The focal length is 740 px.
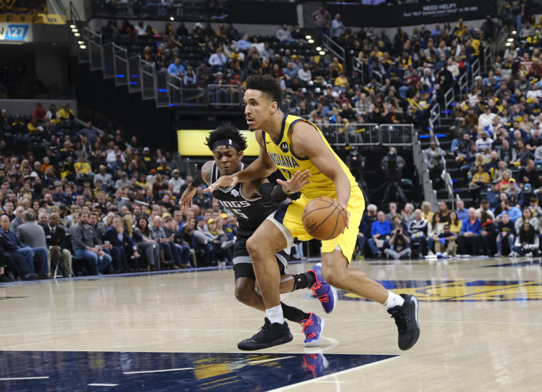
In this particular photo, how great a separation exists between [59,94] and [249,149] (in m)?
7.01

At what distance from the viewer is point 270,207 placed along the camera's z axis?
17.8 feet

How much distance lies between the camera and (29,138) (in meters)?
18.8

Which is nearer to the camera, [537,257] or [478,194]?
[537,257]

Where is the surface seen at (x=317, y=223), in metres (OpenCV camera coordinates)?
(0.26, 0.16, 4.21)

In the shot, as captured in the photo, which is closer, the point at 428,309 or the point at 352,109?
the point at 428,309

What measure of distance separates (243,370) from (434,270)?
812 centimetres

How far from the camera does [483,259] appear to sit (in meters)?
14.7

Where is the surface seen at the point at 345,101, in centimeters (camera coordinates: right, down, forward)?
(219, -279, 2172)

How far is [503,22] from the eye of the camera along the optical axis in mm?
25562

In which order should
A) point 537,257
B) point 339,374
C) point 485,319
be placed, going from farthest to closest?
point 537,257
point 485,319
point 339,374

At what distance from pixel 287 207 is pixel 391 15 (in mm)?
24618

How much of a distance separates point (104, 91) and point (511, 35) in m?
13.8

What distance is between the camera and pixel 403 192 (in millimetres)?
19484

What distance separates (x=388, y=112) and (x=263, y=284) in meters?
17.0

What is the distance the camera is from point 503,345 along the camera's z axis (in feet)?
14.3

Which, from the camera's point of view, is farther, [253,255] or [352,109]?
[352,109]

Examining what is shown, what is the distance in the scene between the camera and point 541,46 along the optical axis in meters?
23.9

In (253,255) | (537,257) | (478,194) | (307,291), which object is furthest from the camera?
(478,194)

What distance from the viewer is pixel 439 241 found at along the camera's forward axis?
1599cm

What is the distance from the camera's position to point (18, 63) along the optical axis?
985 inches

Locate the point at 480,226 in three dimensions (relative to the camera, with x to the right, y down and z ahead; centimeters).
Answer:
(455, 67, 1600)

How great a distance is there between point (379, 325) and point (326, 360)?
147 cm
